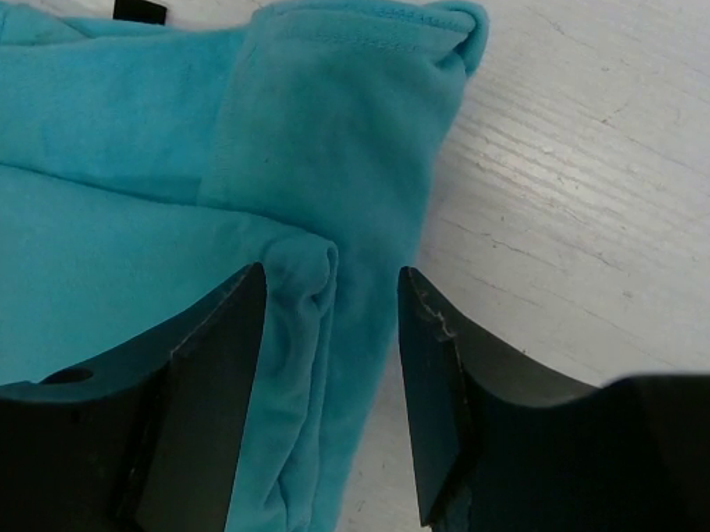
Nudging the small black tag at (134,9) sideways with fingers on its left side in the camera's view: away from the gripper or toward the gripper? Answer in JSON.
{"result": "toward the gripper"}
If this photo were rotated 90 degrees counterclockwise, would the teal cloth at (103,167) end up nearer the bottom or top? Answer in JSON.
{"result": "bottom"}
